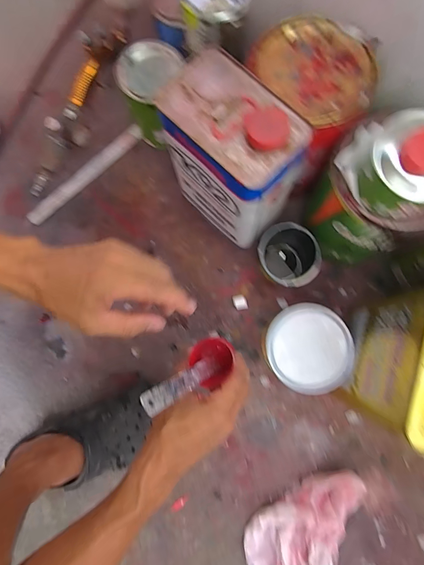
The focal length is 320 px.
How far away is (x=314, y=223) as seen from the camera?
0.50m

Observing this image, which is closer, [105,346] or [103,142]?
[105,346]

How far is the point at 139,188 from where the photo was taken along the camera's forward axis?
2.027 ft

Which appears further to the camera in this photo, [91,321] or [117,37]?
[117,37]

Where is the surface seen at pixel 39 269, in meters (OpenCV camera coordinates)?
(-0.157, -0.011, 0.288)

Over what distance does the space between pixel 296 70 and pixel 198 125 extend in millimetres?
173

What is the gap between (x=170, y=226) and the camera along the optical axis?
23.91 inches

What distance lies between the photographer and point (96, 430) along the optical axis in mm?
475

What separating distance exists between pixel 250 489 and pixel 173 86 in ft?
1.95

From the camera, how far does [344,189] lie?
394mm

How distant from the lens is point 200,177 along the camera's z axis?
1.413ft

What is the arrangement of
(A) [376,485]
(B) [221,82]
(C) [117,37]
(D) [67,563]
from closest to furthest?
(D) [67,563] < (B) [221,82] < (A) [376,485] < (C) [117,37]

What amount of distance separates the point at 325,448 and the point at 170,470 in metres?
0.31

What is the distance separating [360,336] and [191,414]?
27.6cm

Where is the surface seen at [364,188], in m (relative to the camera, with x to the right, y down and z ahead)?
(0.188, -0.116, 0.391)

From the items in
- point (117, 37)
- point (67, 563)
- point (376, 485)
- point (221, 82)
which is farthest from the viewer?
point (117, 37)

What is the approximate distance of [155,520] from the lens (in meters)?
0.51

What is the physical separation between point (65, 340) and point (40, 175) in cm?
31.9

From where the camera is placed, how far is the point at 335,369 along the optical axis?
465mm

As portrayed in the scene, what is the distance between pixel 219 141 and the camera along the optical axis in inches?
13.75

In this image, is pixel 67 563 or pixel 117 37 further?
pixel 117 37

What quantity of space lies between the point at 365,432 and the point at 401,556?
7.38 inches

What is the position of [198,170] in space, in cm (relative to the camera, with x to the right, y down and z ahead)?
(-1.7, -14.7, 41.5)
